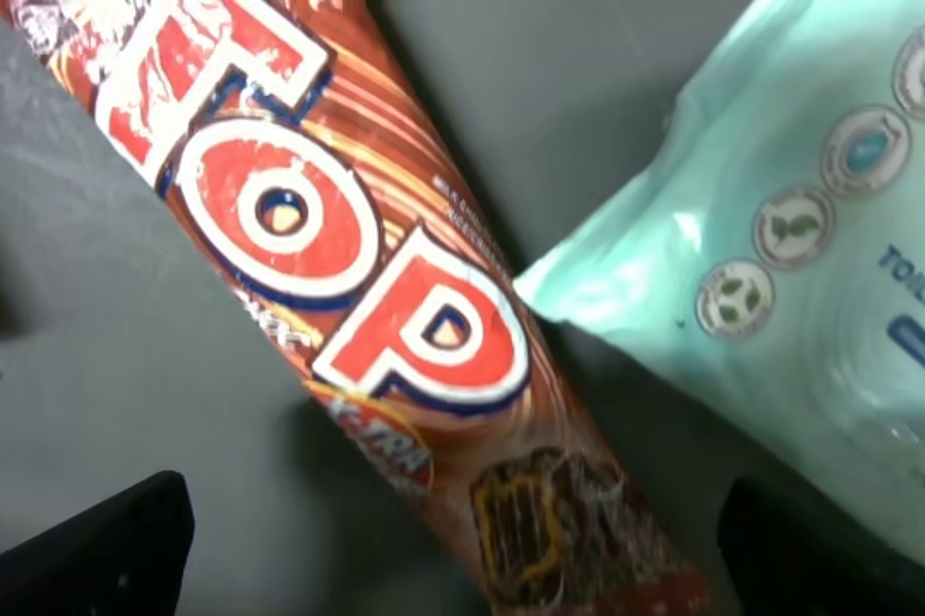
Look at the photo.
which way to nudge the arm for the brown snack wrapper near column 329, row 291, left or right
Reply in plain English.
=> To grasp the brown snack wrapper near column 329, row 291, the jaws have to slide left.
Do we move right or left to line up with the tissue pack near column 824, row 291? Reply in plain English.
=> The tissue pack near column 824, row 291 lies to the gripper's right.
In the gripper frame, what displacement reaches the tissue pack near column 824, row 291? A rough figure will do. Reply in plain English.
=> The hand-frame displacement from the fingertips to the tissue pack near column 824, row 291 is 67 millimetres to the right, 32 millimetres up and 19 millimetres forward.
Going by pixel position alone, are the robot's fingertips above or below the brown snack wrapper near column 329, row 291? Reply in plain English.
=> The robot's fingertips appear below the brown snack wrapper near column 329, row 291 in the photo.
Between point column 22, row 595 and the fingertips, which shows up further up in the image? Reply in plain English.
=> In the image, the fingertips appear further up.
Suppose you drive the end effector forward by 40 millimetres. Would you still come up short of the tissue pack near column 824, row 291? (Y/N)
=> N
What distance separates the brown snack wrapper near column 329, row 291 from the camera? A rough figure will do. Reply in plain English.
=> Relative to the camera, the brown snack wrapper near column 329, row 291 sits at a depth of 93 millimetres.
